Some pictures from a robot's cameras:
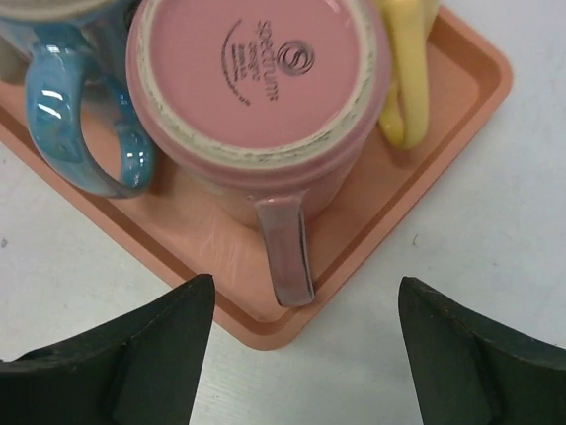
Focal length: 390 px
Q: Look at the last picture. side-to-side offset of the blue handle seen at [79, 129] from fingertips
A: Left 8.5 centimetres.
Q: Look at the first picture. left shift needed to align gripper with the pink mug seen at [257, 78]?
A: Yep.
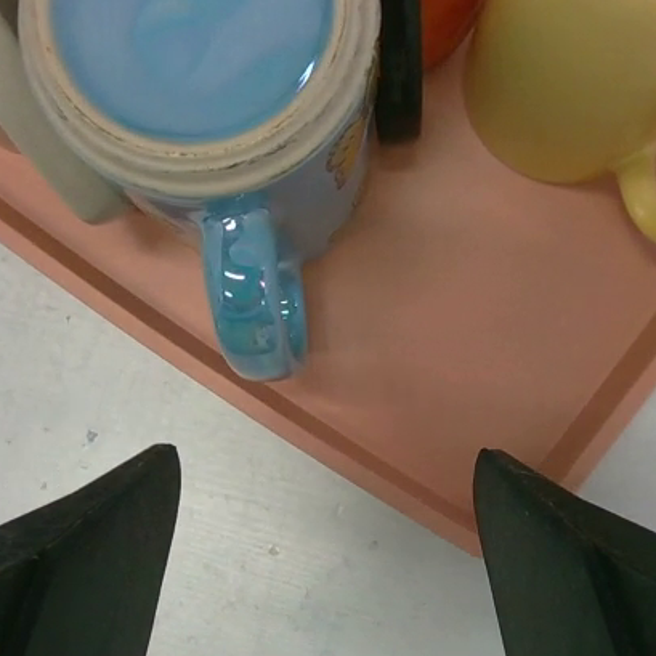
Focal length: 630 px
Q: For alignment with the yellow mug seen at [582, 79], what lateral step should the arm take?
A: Right 7.4 centimetres.
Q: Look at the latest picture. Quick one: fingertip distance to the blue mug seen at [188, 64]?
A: 9.6 centimetres.
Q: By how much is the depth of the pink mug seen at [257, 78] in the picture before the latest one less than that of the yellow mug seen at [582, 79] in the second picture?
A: 6.3 centimetres.
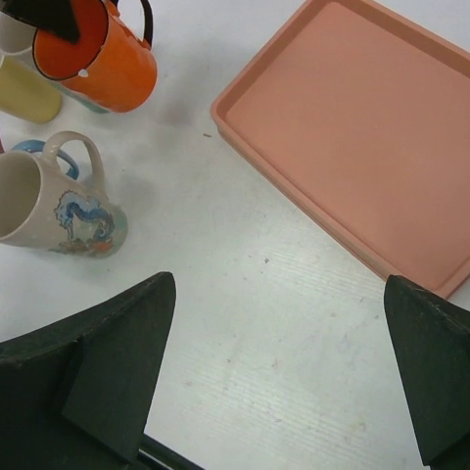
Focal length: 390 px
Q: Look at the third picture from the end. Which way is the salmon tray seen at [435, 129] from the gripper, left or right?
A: Right.
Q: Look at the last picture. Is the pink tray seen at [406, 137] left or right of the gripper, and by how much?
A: Right 13.1 centimetres.
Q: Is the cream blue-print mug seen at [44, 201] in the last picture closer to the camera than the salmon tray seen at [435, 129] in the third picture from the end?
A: Nope.
